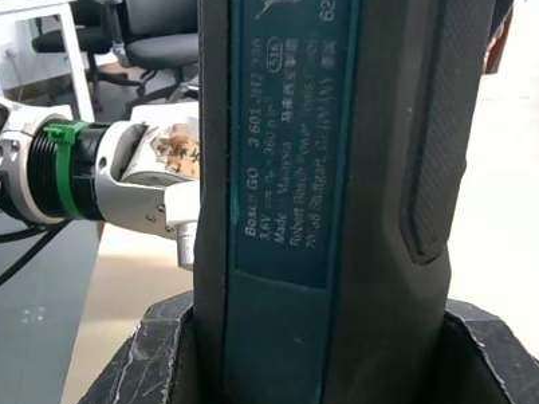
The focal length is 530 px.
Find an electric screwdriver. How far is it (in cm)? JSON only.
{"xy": [345, 35], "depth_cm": 5.6}
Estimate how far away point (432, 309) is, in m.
0.071
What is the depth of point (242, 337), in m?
0.071
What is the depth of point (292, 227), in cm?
6.3
